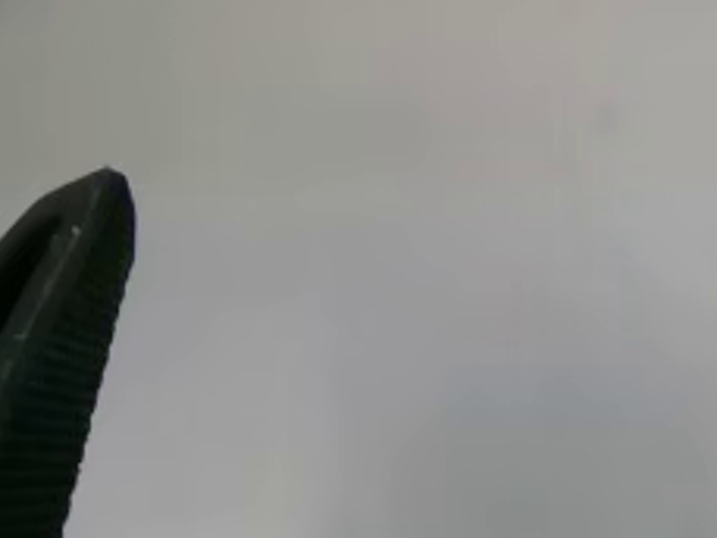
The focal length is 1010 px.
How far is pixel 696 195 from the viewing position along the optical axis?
0.439 m

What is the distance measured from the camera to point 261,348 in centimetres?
38.6

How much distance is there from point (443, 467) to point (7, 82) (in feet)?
0.976

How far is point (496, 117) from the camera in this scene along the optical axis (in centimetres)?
47.7

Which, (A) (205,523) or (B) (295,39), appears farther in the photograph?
(B) (295,39)

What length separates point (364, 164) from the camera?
456 mm

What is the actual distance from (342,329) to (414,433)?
5.4 centimetres

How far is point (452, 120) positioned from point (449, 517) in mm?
208

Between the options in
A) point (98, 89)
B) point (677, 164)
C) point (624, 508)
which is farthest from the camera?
point (98, 89)

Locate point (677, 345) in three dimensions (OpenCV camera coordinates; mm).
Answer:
(124, 29, 382)

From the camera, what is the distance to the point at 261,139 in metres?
0.470

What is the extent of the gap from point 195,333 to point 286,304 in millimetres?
37

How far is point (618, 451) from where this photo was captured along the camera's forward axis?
351mm

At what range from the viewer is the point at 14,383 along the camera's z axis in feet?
0.294

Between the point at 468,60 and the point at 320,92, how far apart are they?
7.7cm

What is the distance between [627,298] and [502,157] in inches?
3.77

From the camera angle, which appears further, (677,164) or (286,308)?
(677,164)

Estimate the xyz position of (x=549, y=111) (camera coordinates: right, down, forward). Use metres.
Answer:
(0.093, -0.076, 0.480)

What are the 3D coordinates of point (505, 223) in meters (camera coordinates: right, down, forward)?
(0.064, -0.020, 0.429)

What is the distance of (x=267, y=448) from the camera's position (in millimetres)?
357

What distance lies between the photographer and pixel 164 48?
1.706 ft

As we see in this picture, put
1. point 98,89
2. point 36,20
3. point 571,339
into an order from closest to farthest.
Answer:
point 571,339 → point 98,89 → point 36,20

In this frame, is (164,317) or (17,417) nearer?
(17,417)
